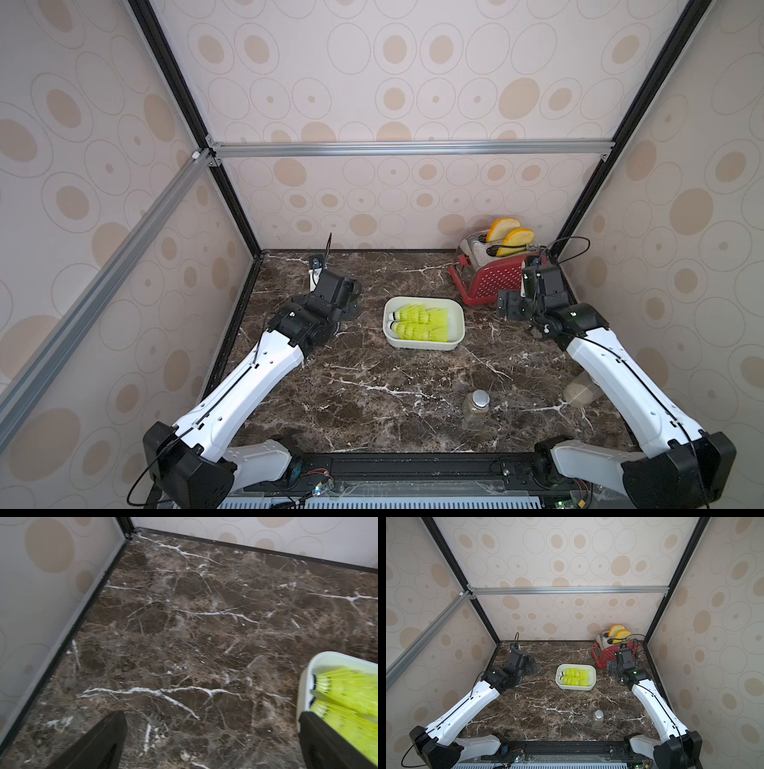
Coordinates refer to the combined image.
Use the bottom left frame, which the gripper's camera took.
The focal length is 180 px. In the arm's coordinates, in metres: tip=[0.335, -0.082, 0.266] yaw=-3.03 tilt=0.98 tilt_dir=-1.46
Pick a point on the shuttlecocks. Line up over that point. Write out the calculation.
Shuttlecocks: at (374, 707)
Spot straight below the gripper: (212, 724)
Gap right in the image ≈ 0.265 m
Gap up in the image ≈ 0.022 m
Image right, in the arm's axes = (cos(yaw), sin(yaw)) = (cos(-3.03), sin(-3.03)) = (-0.994, -0.111)
Image up, in the arm's axes = (-sin(yaw), cos(yaw)) = (0.111, -0.994)
Move = gap right × image right + gap up × image up = 0.265 × (-0.994, -0.111) + 0.022 × (0.111, -0.994) = (-0.261, -0.051) m
Goal = tip + move = (0.335, -0.082) + (-0.261, -0.051) = (0.074, -0.133) m
Distance to move = √((-0.261)² + (-0.051)²) = 0.266 m
Lined up to begin with (within 0.02 m)? 0.266 ≥ 0.02, so no
